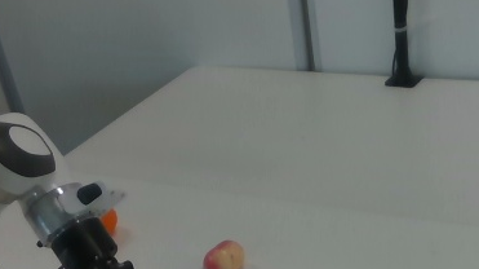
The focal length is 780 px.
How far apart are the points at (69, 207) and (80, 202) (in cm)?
1.6
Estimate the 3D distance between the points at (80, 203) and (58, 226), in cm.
4.3
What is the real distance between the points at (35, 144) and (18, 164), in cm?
5.2
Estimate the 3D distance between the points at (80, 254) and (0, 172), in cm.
14.7
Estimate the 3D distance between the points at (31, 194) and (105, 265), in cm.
13.7
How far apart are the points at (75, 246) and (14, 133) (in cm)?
16.2
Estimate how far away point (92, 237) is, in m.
1.04
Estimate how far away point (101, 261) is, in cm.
102.7
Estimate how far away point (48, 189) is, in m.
1.04
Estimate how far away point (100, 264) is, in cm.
102.8
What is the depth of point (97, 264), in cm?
103.4
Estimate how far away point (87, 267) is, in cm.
105.1
